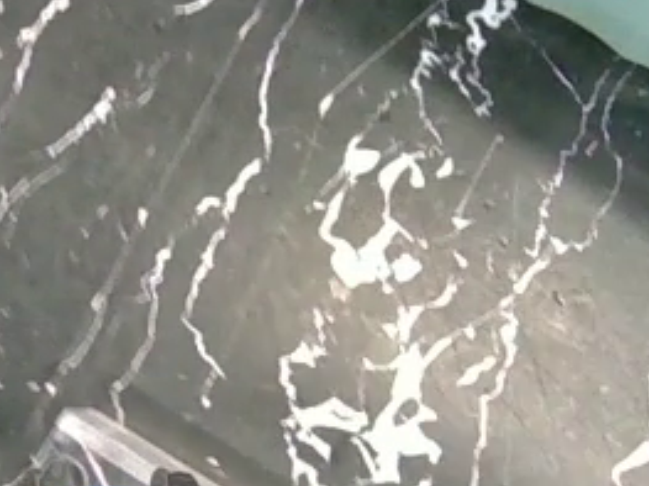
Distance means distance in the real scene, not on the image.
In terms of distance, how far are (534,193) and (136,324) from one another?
121mm

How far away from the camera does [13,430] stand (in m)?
0.315

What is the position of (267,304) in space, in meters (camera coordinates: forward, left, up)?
(0.318, 0.018, -0.019)

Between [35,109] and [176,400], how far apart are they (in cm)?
10.0

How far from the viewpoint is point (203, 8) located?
33.0 centimetres

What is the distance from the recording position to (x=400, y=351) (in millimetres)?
315

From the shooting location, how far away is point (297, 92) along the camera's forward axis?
32.6 centimetres

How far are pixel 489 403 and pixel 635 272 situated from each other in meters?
0.054

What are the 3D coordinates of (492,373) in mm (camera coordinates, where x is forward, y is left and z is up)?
(313, -46, -38)

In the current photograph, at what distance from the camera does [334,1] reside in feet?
1.080

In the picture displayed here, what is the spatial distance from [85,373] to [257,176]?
0.258 feet

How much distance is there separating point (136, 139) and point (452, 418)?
12.5cm

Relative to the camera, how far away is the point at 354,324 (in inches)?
12.44

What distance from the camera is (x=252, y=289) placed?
318 millimetres

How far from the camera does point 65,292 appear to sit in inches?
12.60

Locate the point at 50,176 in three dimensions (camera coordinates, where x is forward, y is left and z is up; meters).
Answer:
(0.325, 0.085, 0.021)

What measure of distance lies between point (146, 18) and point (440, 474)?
0.531 feet

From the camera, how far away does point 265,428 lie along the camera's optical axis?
31.3 centimetres
